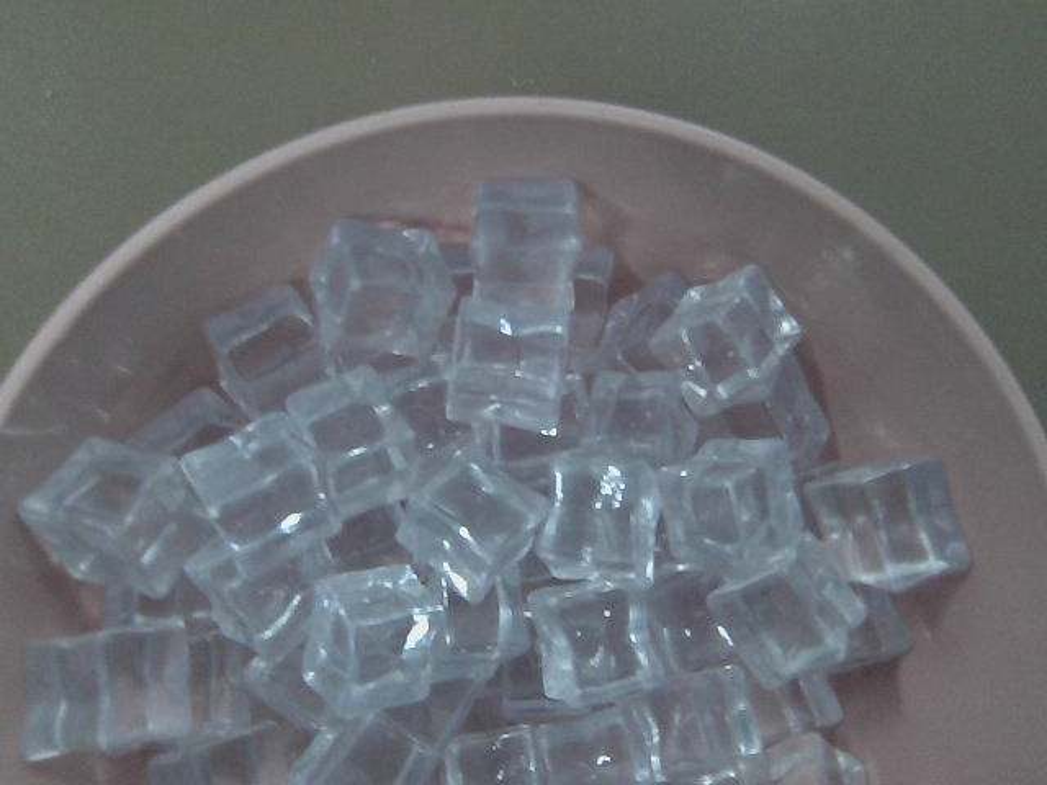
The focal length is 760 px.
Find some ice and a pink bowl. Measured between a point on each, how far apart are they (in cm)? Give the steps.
Ice: at (885, 519), depth ≈ 16.3 cm
Pink bowl: at (681, 197), depth ≈ 15.6 cm
Gap in the image plane ≈ 8.1 cm
Depth gap = 16.3 − 15.6 = 0.7 cm
Straight-line distance = √(gap in the image plane² + depth gap²) = √(8.1² + 0.7²) = 8.1 cm
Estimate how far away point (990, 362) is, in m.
0.14
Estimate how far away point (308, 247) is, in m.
0.17
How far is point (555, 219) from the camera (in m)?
0.16
